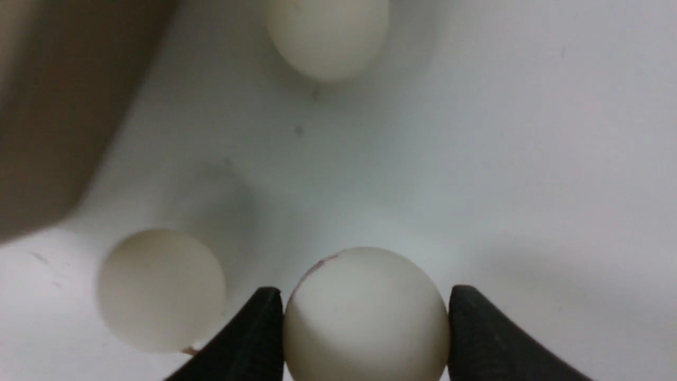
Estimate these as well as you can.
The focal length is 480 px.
depth from camera for the spot at pixel (x=488, y=119)
Measure in cm. Return JSON. -> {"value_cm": 17.3}
camera to the spot at pixel (x=171, y=336) distance pls
Measure in cm. Return JSON. -> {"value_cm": 14.9}
closer to camera: the spot at pixel (x=180, y=354) or the spot at pixel (x=478, y=319)? Return JSON. -> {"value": "spot at pixel (x=478, y=319)"}
What's the camera depth reading for the spot at pixel (x=643, y=274)? Measure in cm. Return JSON. -> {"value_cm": 17.0}
Depth estimate for the spot at pixel (x=226, y=262), please. Measure in cm. Return JSON. -> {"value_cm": 17.8}
From the camera, how far is the spot at pixel (x=627, y=300)? Measure in cm. Return JSON. -> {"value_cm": 17.0}
